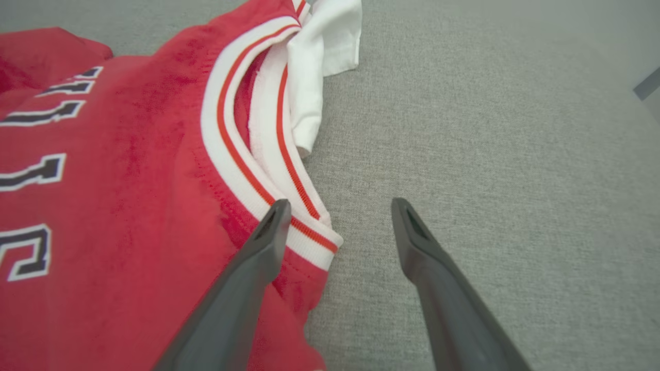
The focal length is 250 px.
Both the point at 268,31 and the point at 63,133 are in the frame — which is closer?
the point at 63,133

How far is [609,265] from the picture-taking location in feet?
0.44

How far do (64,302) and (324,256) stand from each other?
3.92 inches

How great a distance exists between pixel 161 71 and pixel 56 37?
10.6cm

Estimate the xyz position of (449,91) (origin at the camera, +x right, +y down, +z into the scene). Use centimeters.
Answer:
(9.1, -7.1, 19.3)

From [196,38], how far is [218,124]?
0.189 ft

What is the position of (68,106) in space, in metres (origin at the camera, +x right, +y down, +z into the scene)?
(-0.123, -0.036, 0.113)

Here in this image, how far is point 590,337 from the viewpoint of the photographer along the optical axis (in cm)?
11.5

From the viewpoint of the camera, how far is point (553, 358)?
0.11 m

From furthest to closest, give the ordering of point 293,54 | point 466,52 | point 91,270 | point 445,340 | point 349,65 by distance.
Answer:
point 466,52 > point 349,65 > point 293,54 > point 91,270 > point 445,340

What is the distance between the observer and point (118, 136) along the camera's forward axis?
0.11m

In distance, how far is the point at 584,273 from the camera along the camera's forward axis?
130mm

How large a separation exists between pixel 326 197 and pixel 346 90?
0.09m

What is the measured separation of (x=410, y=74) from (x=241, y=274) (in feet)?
0.62

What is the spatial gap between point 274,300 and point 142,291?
5.3 centimetres

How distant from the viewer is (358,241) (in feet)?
0.43

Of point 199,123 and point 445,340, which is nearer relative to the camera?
point 445,340

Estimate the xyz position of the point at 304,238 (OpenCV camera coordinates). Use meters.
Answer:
(-0.011, 0.024, 0.111)

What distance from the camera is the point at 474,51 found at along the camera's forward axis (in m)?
0.23

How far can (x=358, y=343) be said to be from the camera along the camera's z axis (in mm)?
110

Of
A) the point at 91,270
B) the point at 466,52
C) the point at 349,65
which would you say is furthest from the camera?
the point at 466,52

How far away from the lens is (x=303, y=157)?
0.15 metres

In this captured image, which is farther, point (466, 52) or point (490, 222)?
point (466, 52)
